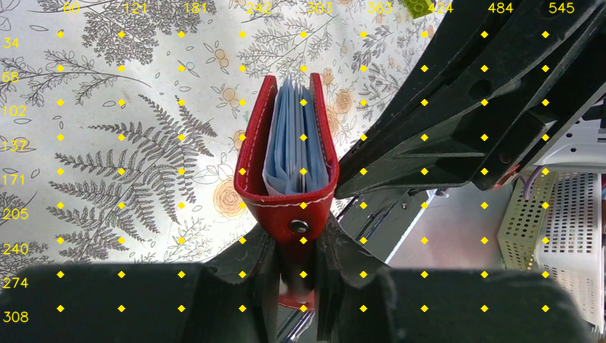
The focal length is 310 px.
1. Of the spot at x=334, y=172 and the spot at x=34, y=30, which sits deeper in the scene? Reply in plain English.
That's the spot at x=34, y=30.
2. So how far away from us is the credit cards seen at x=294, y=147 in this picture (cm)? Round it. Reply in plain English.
Close to 10 cm.
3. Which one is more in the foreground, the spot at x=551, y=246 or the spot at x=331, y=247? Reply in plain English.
The spot at x=331, y=247, by the look of it.
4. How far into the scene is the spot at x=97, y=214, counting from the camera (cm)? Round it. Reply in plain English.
I'd estimate 23 cm.
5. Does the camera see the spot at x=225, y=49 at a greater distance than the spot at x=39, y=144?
yes
